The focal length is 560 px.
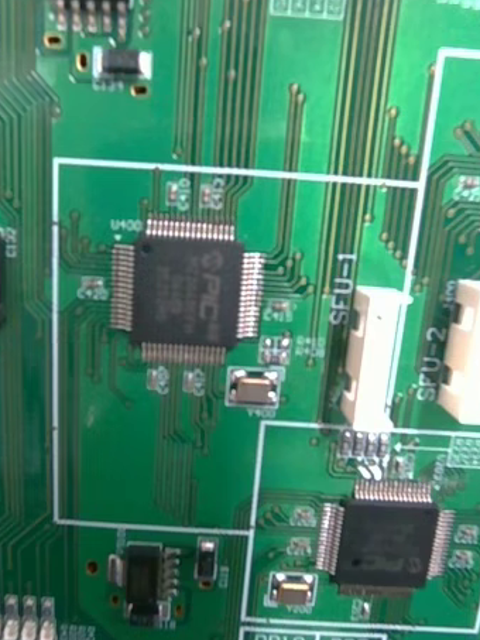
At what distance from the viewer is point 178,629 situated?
0.059 m

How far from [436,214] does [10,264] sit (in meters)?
0.039

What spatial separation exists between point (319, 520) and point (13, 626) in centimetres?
3.5

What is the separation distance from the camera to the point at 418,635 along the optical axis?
6.1 cm

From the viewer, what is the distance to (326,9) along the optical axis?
0.156 ft

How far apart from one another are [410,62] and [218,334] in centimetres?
2.9

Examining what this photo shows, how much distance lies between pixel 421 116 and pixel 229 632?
0.182 ft

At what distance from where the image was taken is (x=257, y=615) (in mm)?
59

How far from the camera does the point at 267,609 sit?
0.059 meters

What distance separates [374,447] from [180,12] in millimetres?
43

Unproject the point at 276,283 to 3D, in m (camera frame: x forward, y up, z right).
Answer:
(0.052, 0.003, 0.003)

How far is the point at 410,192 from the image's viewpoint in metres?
0.051

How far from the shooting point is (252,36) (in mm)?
48

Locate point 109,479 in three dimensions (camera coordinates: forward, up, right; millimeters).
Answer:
(55, -16, -13)

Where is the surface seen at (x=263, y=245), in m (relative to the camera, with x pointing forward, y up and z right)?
(0.051, 0.007, 0.002)

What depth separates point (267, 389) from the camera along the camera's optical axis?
0.053 meters

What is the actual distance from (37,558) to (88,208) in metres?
0.037

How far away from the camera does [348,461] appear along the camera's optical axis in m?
0.056
